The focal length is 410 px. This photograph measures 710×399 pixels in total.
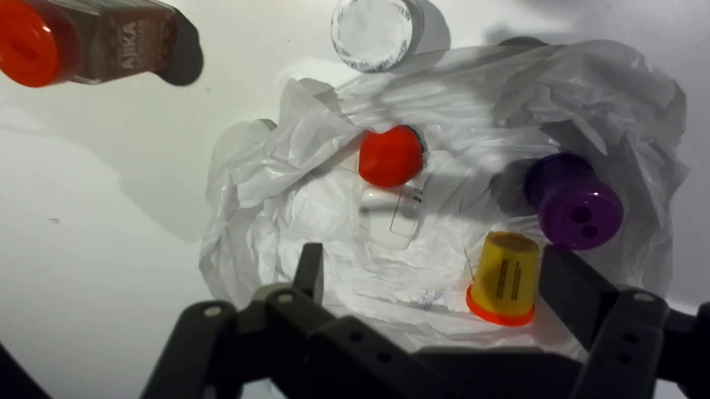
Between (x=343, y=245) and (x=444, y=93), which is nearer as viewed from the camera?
(x=444, y=93)

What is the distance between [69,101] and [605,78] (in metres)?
0.390

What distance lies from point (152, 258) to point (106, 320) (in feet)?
0.411

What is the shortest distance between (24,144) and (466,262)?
405 millimetres

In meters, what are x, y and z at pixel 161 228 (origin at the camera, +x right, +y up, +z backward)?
(-0.184, -0.025, -0.382)

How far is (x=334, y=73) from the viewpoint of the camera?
0.288m

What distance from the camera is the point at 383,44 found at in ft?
0.887

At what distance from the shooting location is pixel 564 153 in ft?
0.916

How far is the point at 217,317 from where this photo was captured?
10.4 centimetres

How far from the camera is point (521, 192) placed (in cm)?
29.8

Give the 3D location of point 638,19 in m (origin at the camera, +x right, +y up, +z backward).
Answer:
(0.167, 0.109, -0.242)

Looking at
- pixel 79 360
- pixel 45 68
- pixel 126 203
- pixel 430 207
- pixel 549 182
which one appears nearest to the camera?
pixel 45 68

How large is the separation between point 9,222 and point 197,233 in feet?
0.700

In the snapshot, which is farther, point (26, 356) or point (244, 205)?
point (26, 356)

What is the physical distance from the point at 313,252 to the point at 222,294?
0.659ft

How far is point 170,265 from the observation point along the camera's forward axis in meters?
0.402

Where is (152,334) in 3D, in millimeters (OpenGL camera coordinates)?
(-230, -149, -457)

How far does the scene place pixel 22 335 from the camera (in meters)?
0.506

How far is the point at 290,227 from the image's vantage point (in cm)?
34.1

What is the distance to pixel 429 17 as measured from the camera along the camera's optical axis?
0.262 m

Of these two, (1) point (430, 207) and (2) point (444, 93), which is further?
(1) point (430, 207)

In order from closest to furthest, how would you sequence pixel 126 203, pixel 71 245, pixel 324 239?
pixel 324 239 → pixel 126 203 → pixel 71 245

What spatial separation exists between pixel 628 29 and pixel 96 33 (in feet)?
1.005
